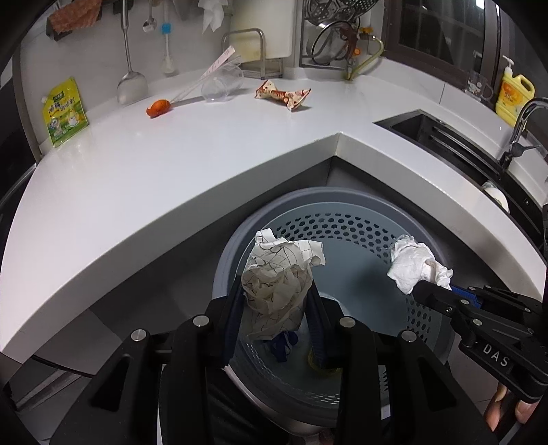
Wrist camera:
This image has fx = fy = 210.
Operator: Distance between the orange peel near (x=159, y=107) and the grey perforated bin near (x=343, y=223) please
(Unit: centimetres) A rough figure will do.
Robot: 36
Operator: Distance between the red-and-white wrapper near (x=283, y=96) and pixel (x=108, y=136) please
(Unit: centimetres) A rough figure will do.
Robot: 31
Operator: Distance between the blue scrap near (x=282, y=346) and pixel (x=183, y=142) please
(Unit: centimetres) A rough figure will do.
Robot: 35
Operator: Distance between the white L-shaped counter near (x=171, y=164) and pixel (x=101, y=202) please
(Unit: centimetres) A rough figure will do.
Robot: 8
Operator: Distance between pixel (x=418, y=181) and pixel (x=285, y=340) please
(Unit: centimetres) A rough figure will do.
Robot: 32
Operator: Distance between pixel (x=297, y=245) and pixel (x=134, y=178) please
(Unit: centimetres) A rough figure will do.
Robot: 17
